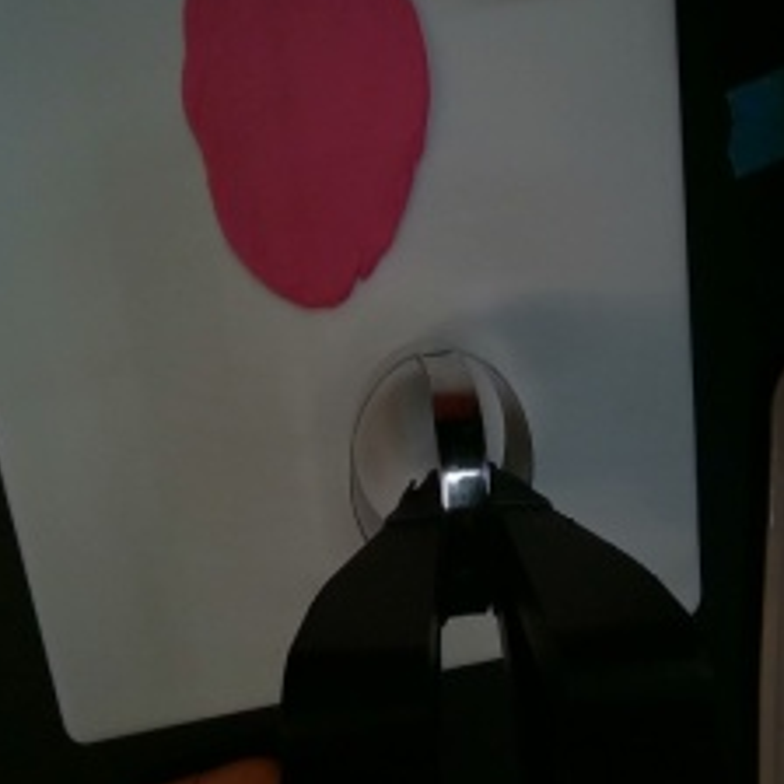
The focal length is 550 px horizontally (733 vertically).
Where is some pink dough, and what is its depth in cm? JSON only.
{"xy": [309, 145], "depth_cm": 20.5}
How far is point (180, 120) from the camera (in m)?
0.203
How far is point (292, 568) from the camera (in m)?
0.235
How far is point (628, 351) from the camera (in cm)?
22.5
